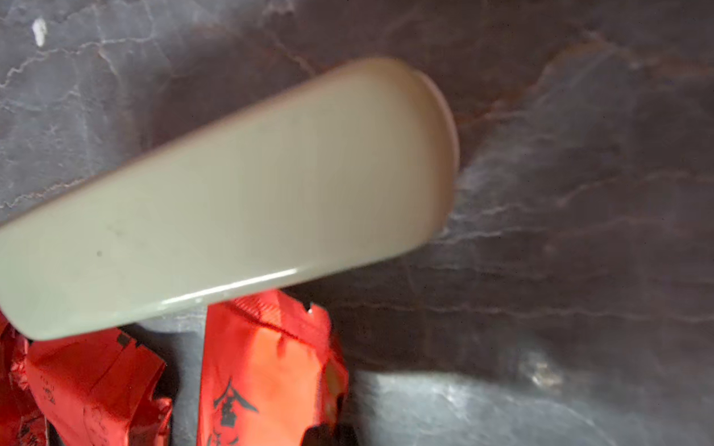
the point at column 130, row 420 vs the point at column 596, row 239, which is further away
The point at column 130, row 420
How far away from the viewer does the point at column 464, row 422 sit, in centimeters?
10.6 cm
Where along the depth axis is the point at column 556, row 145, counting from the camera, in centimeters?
8.1 cm
